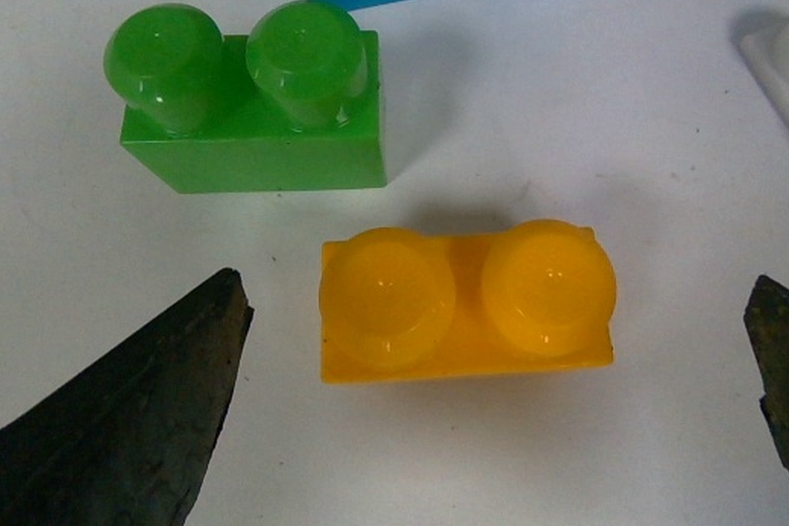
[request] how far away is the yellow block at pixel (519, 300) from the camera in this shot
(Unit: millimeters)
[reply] 115 millimeters
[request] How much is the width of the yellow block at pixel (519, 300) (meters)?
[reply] 0.030 meters
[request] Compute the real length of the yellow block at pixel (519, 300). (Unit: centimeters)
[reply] 5.7 centimeters
